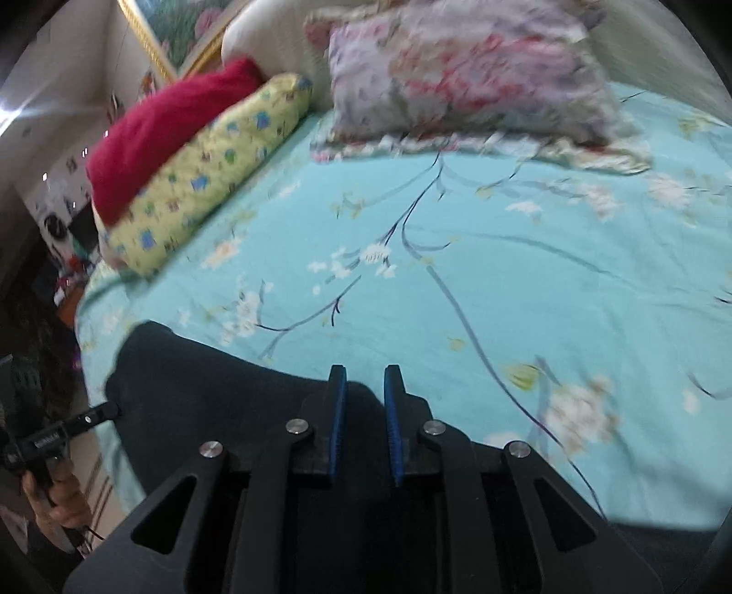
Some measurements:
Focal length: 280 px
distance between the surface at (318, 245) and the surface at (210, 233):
248 mm
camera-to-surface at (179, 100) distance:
359 mm
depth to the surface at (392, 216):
236 mm
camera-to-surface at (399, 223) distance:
228 mm
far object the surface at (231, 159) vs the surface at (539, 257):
the surface at (231, 159)
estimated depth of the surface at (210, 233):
388 mm
